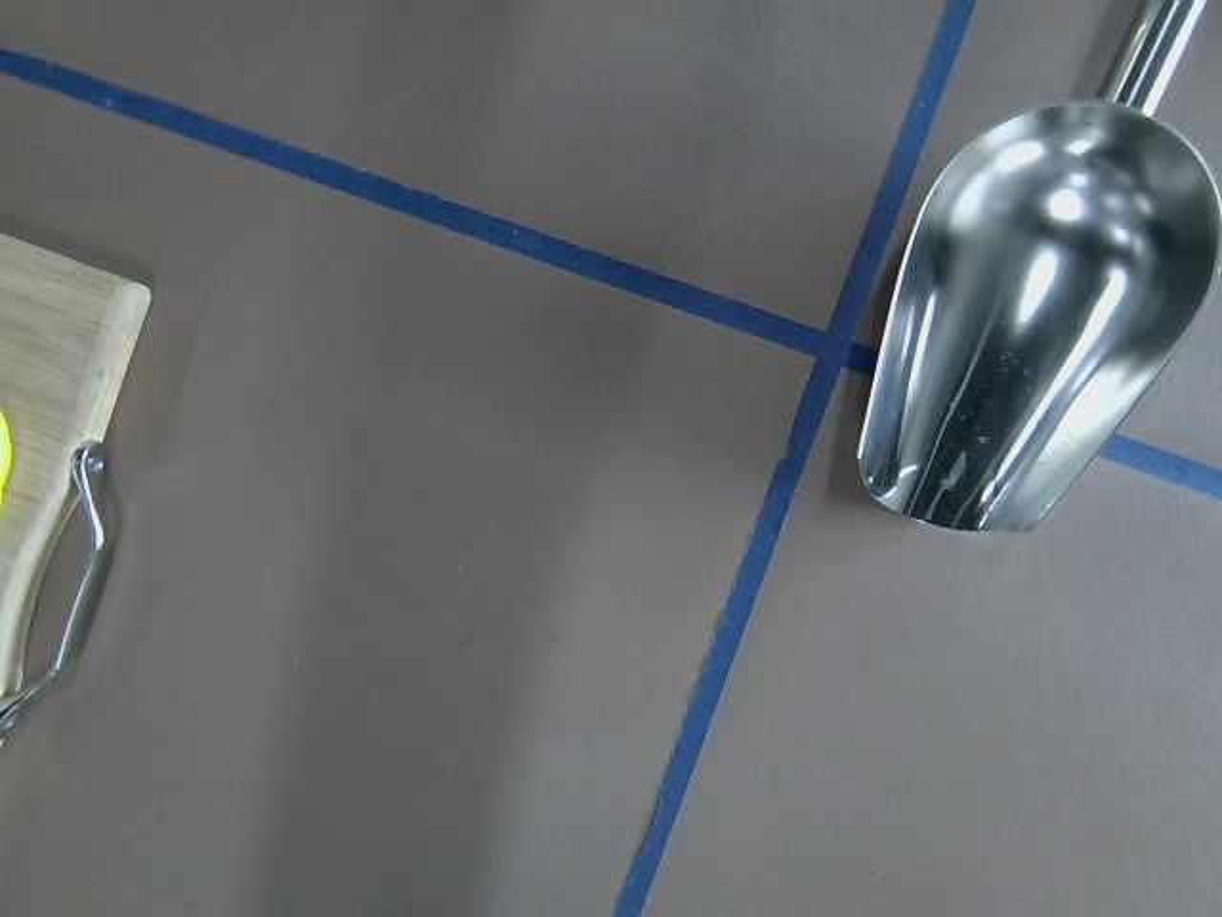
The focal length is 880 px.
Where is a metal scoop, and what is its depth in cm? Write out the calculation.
Position in the image: (1033, 325)
Opposite edges: (908, 514), (1187, 42)
Size in the image = √((1187 - 908)² + (514 - 42)²) = 548 px
Actual size ≈ 19.5 cm
Depth = focal length · actual size / size in the image = 880 · 19.5 / 548 = 31.3 cm
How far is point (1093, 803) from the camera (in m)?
0.330
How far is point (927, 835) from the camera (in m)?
0.332
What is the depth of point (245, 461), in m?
0.335
